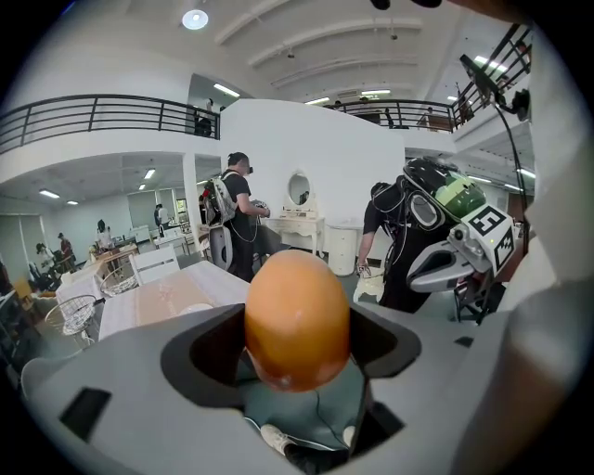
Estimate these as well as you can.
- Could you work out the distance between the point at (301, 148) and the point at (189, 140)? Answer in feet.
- ~8.6 ft
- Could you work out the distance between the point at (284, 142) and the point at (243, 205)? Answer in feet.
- ~6.4 ft
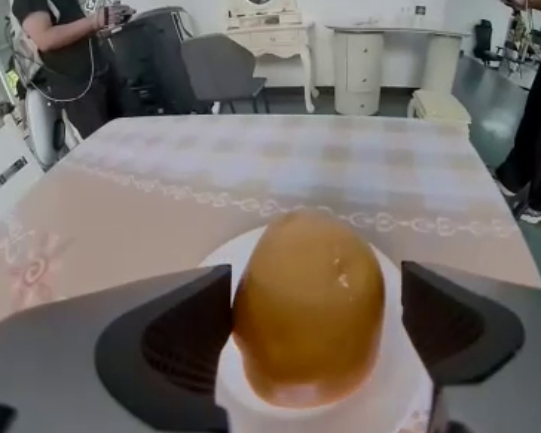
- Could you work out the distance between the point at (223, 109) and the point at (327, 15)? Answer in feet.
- ~4.5 ft
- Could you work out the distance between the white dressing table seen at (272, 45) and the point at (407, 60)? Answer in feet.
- ~4.4 ft
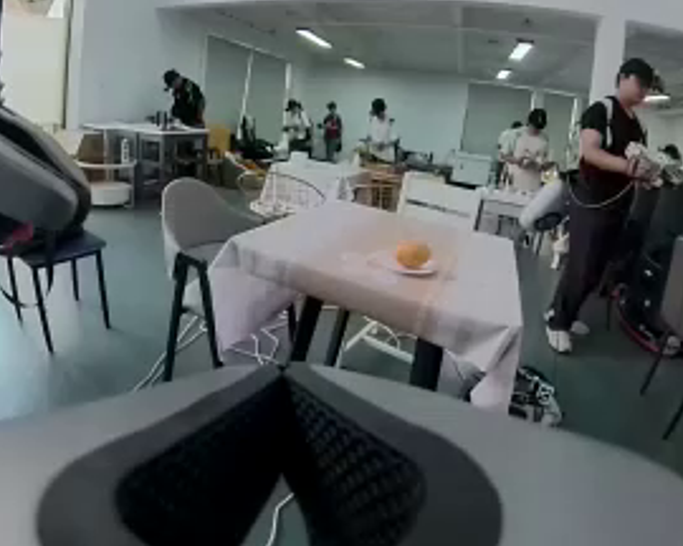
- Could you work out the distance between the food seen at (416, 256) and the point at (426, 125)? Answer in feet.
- ~17.8 ft
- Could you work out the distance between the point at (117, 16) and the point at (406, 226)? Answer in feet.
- ~15.3 ft
